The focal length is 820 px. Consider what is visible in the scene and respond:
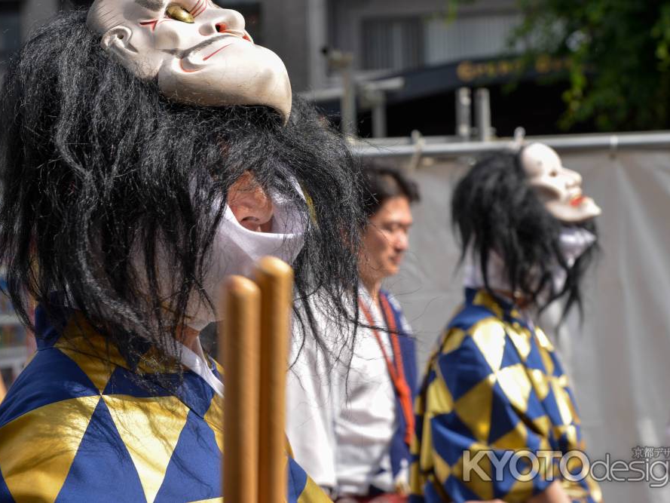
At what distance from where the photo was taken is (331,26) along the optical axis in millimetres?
12773

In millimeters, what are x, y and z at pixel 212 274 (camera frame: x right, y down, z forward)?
(-152, 29, 1013)

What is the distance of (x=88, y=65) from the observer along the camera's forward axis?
1.03 m

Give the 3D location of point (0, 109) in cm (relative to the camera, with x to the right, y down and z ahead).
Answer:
(-44, -19, 108)

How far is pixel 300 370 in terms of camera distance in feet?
7.03

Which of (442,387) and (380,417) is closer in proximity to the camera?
(442,387)

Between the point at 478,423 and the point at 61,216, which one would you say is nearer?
the point at 61,216

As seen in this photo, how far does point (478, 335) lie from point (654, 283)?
1491 mm

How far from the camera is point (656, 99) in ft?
19.7

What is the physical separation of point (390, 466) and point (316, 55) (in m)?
10.0

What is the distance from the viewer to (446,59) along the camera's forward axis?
12571 mm

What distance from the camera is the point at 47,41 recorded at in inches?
41.9

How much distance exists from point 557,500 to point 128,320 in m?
1.49

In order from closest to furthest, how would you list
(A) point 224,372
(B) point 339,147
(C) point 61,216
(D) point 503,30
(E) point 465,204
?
(A) point 224,372
(C) point 61,216
(B) point 339,147
(E) point 465,204
(D) point 503,30

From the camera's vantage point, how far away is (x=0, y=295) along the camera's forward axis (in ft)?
12.3

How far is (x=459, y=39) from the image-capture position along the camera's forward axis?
1249cm

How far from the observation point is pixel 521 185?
102 inches

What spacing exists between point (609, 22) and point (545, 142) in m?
3.25

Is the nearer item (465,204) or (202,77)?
(202,77)

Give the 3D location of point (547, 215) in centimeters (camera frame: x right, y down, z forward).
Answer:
(66, -11, 254)

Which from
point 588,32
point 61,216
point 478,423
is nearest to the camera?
point 61,216

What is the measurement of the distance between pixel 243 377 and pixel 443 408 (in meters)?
1.69

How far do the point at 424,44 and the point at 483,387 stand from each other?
1108 centimetres
